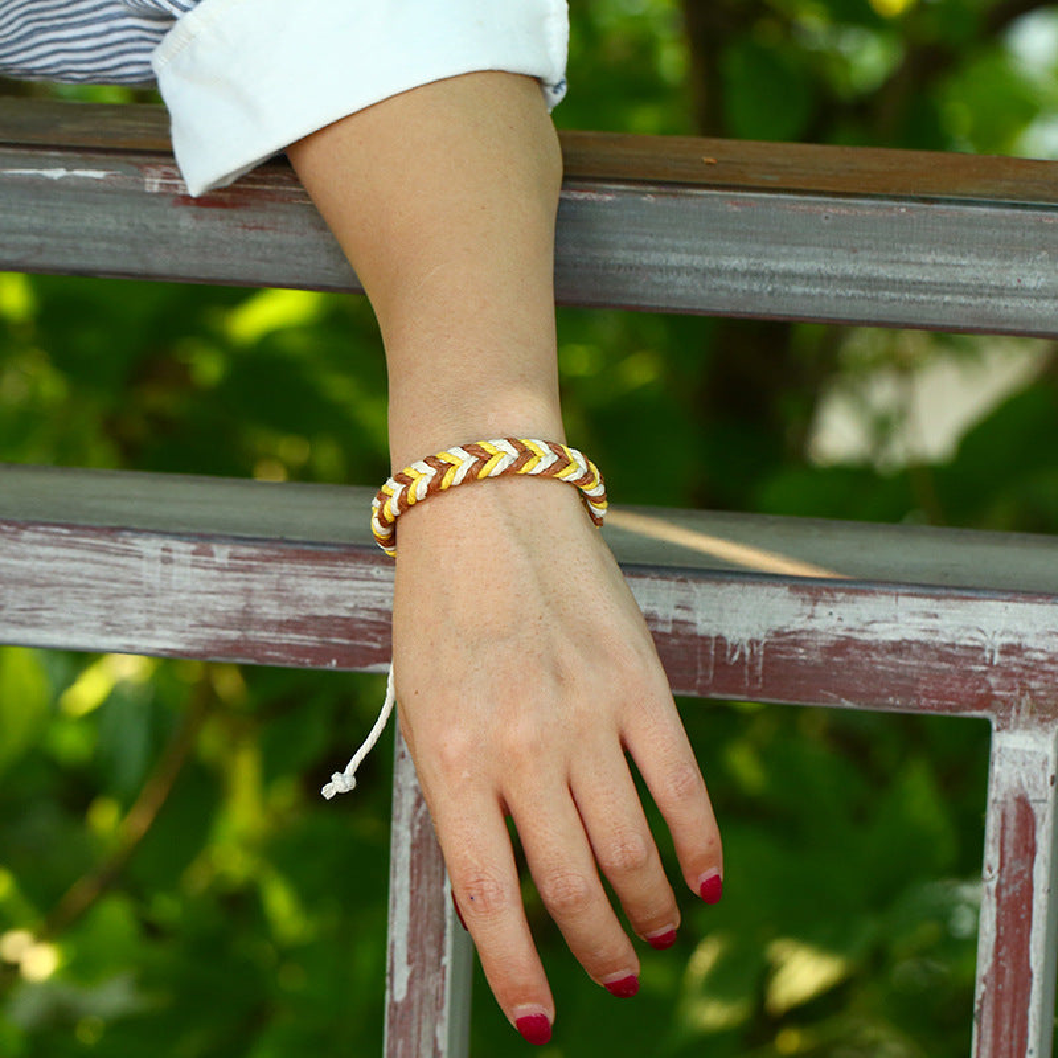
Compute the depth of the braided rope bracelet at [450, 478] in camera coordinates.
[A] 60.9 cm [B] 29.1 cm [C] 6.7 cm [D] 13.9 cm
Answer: [A]
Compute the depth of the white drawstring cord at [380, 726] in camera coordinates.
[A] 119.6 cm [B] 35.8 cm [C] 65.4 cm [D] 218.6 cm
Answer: [C]
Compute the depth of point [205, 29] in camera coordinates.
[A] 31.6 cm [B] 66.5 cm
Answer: [B]
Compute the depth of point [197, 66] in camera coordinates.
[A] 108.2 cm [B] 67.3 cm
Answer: [B]
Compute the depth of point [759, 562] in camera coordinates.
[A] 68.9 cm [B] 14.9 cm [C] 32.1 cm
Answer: [A]
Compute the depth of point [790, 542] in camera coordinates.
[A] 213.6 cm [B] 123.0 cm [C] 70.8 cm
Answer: [C]
